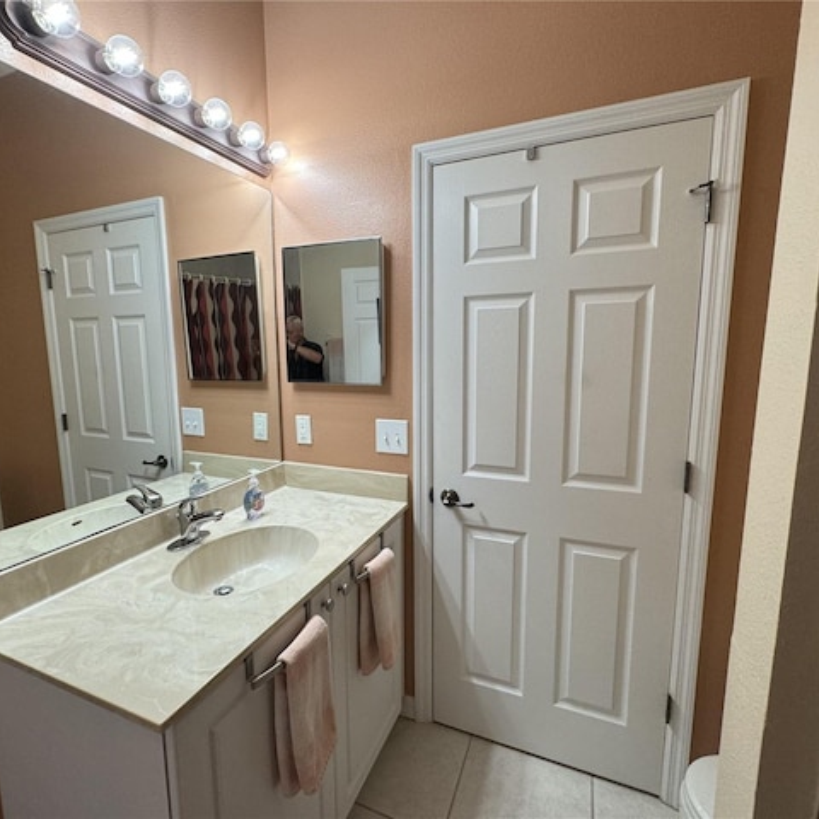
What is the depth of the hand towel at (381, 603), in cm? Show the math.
Endpoints: (382, 548), (384, 669)
True span: about 36.8 cm
Span in pixels = sqrt((384 - 382)^2 + (669 - 548)^2) = 121 px
Focal length: about 450 px
Distance from the camera = focal length * true span / span in pixels = 450 * 36.8 / 121 = 136.9 cm
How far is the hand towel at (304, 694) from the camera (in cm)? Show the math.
Endpoints: (311, 616), (310, 795)
True span: about 39.0 cm
Span in pixels = sqrt((311 - 310)^2 + (795 - 616)^2) = 179 px
Distance from the camera = focal length * true span / span in pixels = 450 * 39.0 / 179 = 98.0 cm
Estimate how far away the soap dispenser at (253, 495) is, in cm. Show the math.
Endpoints: (255, 471), (252, 520)
True span: about 17.1 cm
Span in pixels = sqrt((255 - 252)^2 + (520 - 471)^2) = 49 px
Distance from the camera = focal length * true span / span in pixels = 450 * 17.1 / 49 = 157.0 cm
